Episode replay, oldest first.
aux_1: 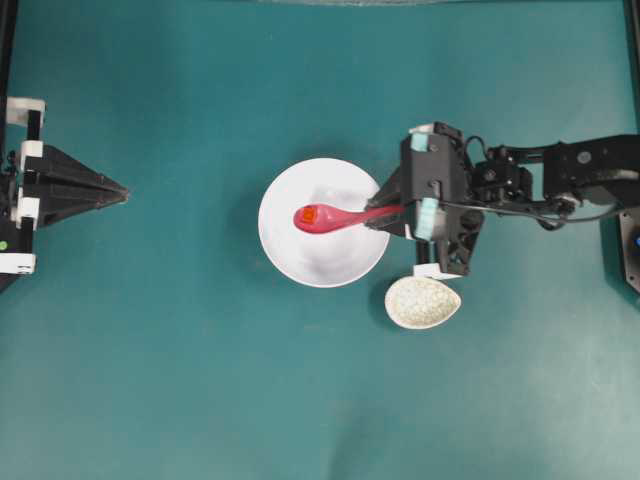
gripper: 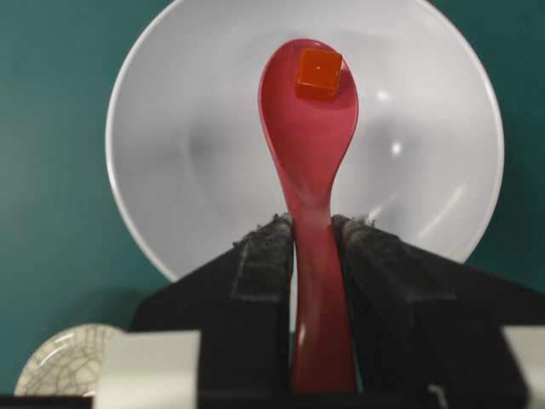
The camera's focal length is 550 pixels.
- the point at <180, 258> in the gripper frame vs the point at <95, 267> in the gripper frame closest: the point at <180, 258> in the gripper frame
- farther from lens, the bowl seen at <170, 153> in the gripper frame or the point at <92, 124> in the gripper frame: the point at <92, 124> in the gripper frame
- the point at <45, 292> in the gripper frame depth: 26.2cm
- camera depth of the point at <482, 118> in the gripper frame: 22.4cm
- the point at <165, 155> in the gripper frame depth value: 24.0cm
